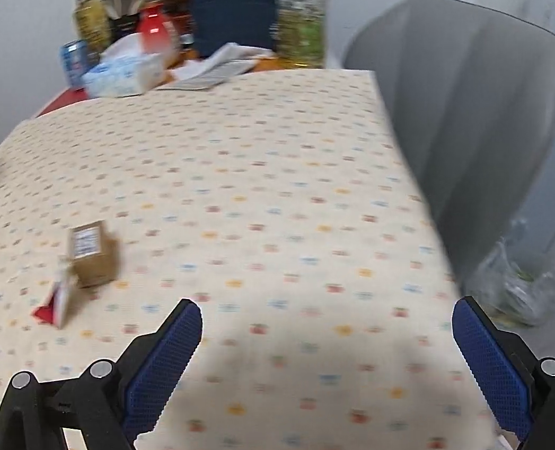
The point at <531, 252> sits 0.848 m from the camera.
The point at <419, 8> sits 0.527 m from the camera.
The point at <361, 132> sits 0.356 m from the camera.
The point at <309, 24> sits 0.472 m from the camera.
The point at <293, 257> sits 0.234 m from the camera.
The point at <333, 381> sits 0.168 m from the camera.
